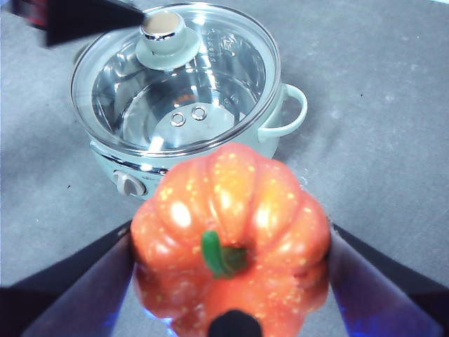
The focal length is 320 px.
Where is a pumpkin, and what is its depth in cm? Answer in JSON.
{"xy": [231, 231], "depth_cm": 9.6}
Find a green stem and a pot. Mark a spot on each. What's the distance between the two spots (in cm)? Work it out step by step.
Green stem: at (222, 257), depth ≈ 9.4 cm
Pot: at (280, 112), depth ≈ 36.9 cm
Difference across the image ≈ 11.0 cm
Depth difference = 36.9 − 9.4 = 27.5 cm
Total distance = √(difference across the image² + depth difference²) = √(11.0² + 27.5²) = 29.6 cm
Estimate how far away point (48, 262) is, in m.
0.399
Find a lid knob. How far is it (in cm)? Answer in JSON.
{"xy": [163, 31], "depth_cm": 31.4}
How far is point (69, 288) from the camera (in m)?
0.070
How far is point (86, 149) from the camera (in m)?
0.490
